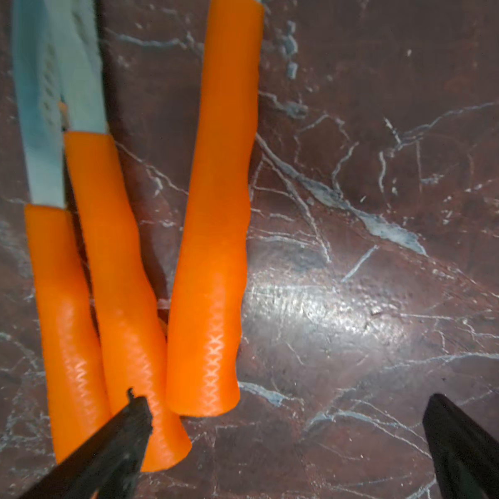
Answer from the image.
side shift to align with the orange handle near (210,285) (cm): left: 2.9
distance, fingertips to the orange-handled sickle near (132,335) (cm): 6.9
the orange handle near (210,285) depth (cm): 10.5
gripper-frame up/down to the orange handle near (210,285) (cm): up: 3.0
